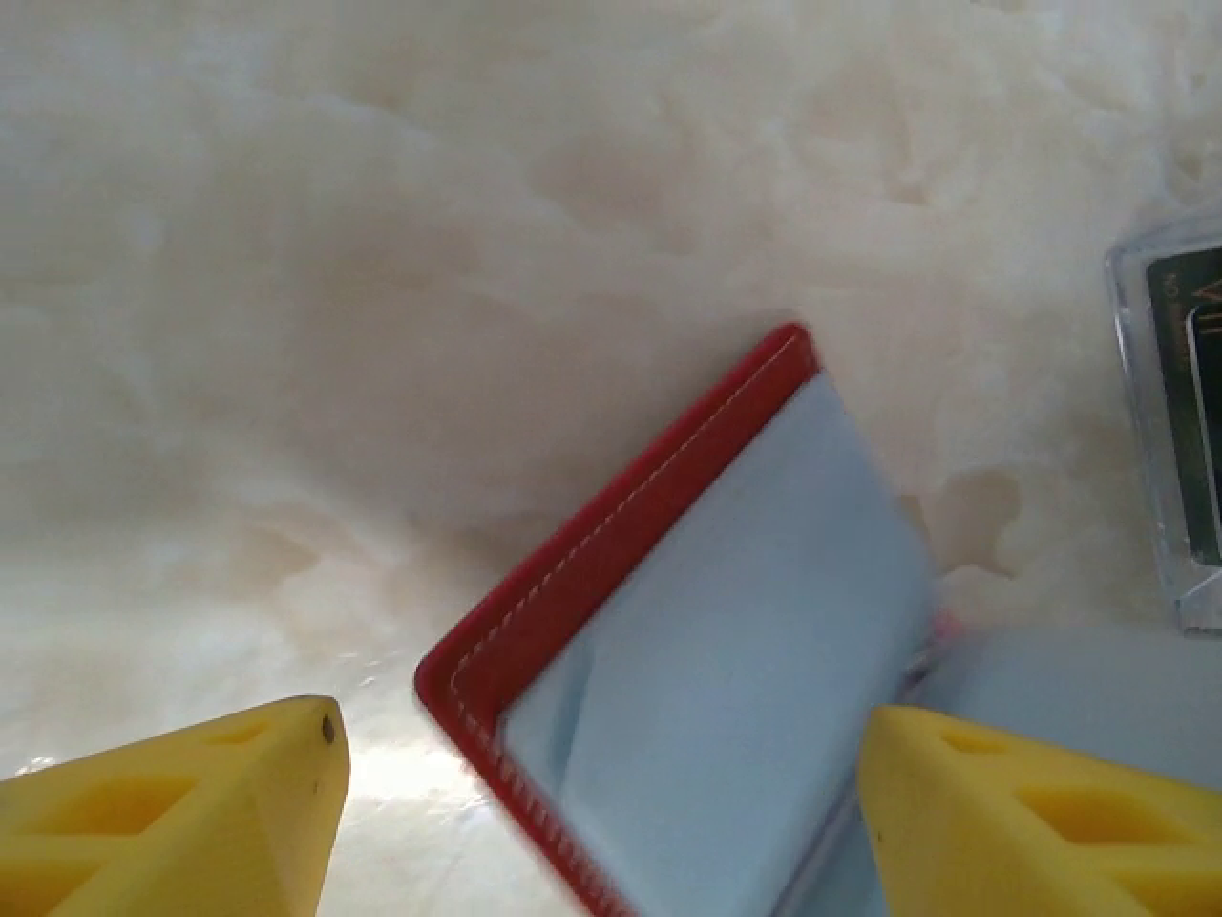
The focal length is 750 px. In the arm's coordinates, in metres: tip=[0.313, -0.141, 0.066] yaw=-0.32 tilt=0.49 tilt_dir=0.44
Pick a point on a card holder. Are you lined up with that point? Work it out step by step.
Card holder: at (726, 633)
Where the gripper would land: (500, 610)
Gap right in the picture ≈ 0.043 m
Gap up in the picture ≈ -0.006 m
Picture right, in the arm's axes = (cos(yaw), sin(yaw)) = (cos(-0.32), sin(-0.32)) = (0.949, -0.315)
Picture up, in the arm's axes = (-sin(yaw), cos(yaw)) = (0.315, 0.949)
Move = gap right × picture right + gap up × picture up = 0.043 × (0.949, -0.315) + (-0.006) × (0.315, 0.949) = (0.039, -0.019) m
Goal = tip + move = (0.313, -0.141) + (0.039, -0.019) = (0.352, -0.160) m
Length of the move = √(0.039² + (-0.019)²) = 0.043 m
Lined up (within 0.02 m)? 0.043 ≥ 0.02, so no
